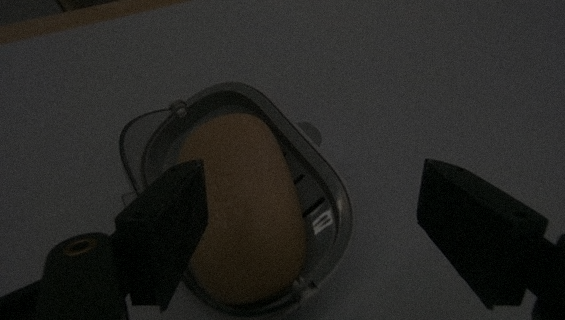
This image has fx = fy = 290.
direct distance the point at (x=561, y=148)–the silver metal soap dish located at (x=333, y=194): 211 millimetres
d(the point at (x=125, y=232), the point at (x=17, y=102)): 250 millimetres
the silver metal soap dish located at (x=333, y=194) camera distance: 136 millimetres
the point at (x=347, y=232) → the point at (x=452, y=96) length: 191 millimetres
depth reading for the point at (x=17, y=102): 229 millimetres
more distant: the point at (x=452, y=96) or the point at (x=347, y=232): the point at (x=452, y=96)
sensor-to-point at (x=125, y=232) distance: 63 millimetres
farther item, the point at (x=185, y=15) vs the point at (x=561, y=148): the point at (x=185, y=15)
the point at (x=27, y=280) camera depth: 160 millimetres
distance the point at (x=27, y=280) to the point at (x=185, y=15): 262 millimetres
